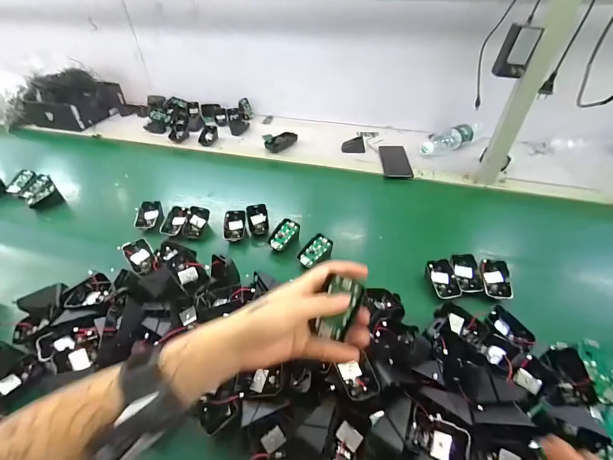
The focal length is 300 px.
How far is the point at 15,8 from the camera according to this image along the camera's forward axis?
3.755 ft

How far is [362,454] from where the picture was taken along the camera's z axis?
1.176 ft

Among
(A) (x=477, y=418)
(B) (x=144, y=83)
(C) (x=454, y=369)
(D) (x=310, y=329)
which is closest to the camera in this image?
(D) (x=310, y=329)

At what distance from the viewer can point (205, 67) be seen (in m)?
1.090

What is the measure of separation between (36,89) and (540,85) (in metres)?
1.444

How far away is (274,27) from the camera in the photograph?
930 mm

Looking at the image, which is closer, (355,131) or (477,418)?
(477,418)

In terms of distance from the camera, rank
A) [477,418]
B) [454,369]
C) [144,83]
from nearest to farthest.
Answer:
1. [477,418]
2. [454,369]
3. [144,83]

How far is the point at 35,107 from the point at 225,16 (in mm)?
729

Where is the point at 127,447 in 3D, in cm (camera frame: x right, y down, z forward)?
(-12.9, 15.6, 21.8)

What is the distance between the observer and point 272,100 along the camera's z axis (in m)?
1.074

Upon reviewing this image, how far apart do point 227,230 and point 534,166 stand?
90.0cm

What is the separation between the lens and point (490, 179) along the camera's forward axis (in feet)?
2.488

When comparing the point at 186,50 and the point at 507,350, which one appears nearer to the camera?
the point at 507,350

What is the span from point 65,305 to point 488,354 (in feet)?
2.140

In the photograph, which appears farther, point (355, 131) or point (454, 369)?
point (355, 131)

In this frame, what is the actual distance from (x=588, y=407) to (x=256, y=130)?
98.0 centimetres

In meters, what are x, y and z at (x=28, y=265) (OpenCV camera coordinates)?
(-0.592, 0.076, 0.649)

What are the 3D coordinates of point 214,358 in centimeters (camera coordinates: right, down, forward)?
(-8.2, 11.5, 27.1)

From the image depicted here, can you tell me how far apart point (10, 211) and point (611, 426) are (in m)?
1.224

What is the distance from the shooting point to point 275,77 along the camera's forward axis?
1027mm

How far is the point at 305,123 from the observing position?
3.505ft

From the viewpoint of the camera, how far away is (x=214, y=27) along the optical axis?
99.8 centimetres
